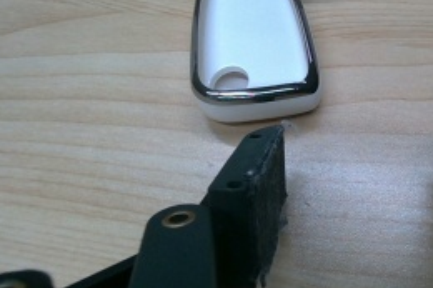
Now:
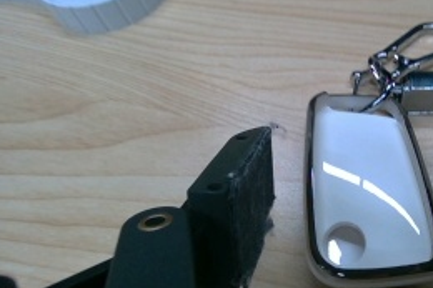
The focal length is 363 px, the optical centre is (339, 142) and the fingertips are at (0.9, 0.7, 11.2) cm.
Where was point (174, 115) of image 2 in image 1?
[73, 6]
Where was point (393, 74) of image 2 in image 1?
out of view
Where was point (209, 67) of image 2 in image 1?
out of view
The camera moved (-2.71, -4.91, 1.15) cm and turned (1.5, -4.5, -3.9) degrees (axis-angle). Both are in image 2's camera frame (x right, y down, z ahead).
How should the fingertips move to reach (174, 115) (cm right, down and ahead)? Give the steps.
In image 1: (73, 6)
Lens distortion: small
Without the rotation = (73, 6) rotated by (-1.5, 4.5, 3.9) degrees = (125, 8)
Disparity in y = 8 - 115 = -107 px
Pixels from centre = 8 - 142 = -134 px
Depth = (focal length × move down - pixels from centre × move ahead) / disparity = (363 × (-4.91) - (-134) × 1.15) / (-107) = (-1782.33 - (-154.1)) / (-107) = -1628.23 / (-107) = 15.2 cm
Right of the camera = (x - centre x) × depth / focal length = (174 - 339) × 15.2 / 363 = -6.9 cm
Down from the camera = (y - centre y) × depth / focal length = (115 - 142) × 15.2 / 363 = -1.1 cm
Offset = (right, down, depth) - fingertips = (-6.9, -1.1, 15.2) - (0.9, 0.7, 11.2) = (-7.8, -1.8, 4.0) cm
Would closing now pinch that exact spot? no
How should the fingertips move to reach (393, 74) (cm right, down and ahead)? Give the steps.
In image 1: out of view, so can't triangulate
Depth ≈ 14.3 cm
Right of the camera = (x - centre x) × depth / focal length = (393 - 339) × 14.3 / 363 = 2.1 cm
Down from the camera = (y - centre y) × depth / focal length = (74 - 142) × 14.3 / 363 = -2.7 cm
Offset = (right, down, depth) - fingertips = (2.1, -2.7, 14.3) - (0.9, 0.7, 11.2) = (1.2, -3.4, 3.1) cm
Would closing now pinch that exact spot? no
